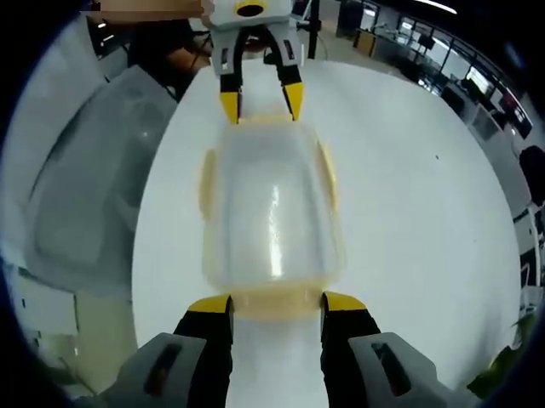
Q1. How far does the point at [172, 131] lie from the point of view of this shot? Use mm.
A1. 294 millimetres from the camera.

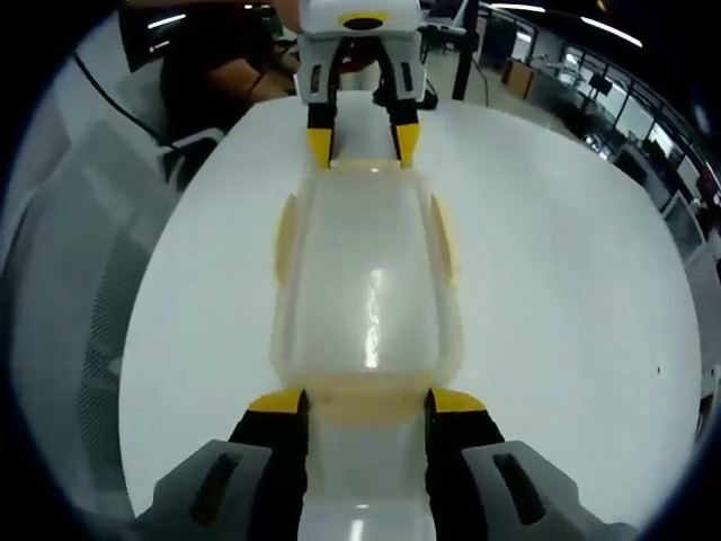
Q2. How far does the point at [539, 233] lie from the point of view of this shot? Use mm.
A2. 180 millimetres from the camera.

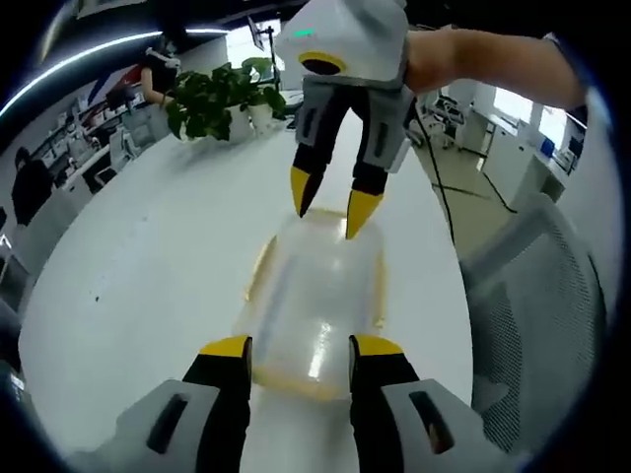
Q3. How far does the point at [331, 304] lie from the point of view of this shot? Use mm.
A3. 233 millimetres from the camera.

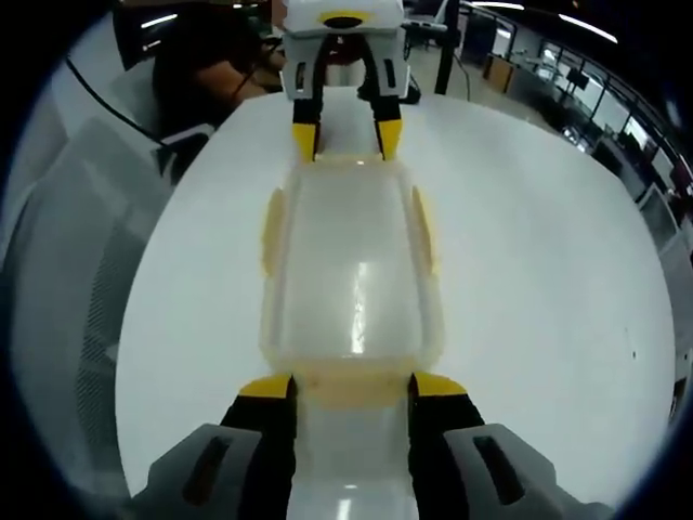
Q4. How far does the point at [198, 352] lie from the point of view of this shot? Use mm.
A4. 127 millimetres from the camera.

